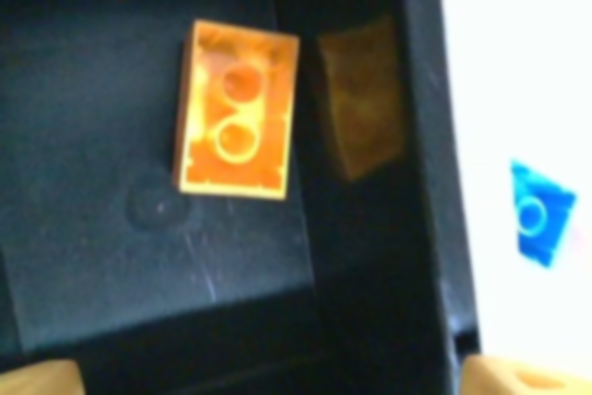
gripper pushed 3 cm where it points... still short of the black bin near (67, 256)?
Yes

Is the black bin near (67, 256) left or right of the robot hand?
Left

